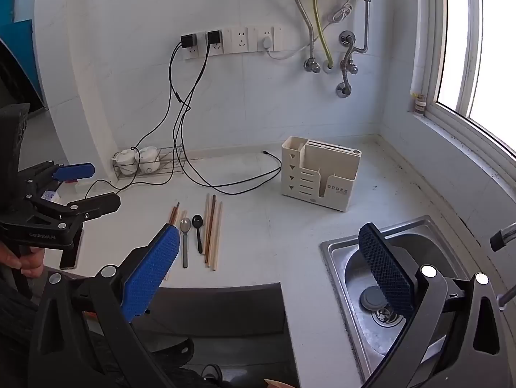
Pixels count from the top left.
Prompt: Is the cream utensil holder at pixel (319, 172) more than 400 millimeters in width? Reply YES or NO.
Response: NO

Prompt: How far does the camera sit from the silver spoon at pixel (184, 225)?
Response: approx. 580 millimeters

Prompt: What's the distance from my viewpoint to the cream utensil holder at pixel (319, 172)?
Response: approx. 626 millimeters

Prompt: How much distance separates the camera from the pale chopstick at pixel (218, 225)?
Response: approx. 592 millimeters

